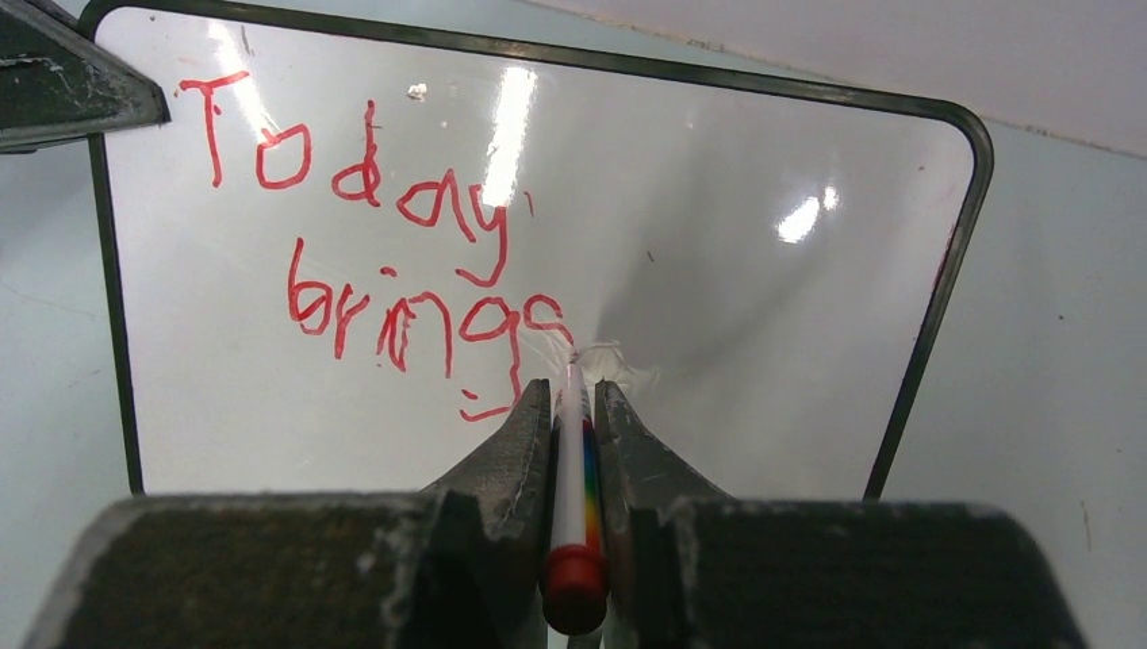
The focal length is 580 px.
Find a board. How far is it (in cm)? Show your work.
Location: (424, 208)
Opposite edges: (106, 246), (962, 252)
Size in the image = √((962 − 106)² + (252 − 246)²) = 856 px
True size ≈ 29.9 cm
Distance from the camera = focal length × true size / size in the image = 580 × 29.9 / 856 = 20.3 cm
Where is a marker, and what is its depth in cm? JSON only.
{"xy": [575, 575], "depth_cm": 7.5}
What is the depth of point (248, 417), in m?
0.227
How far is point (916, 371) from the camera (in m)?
0.198
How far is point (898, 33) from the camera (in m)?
0.444
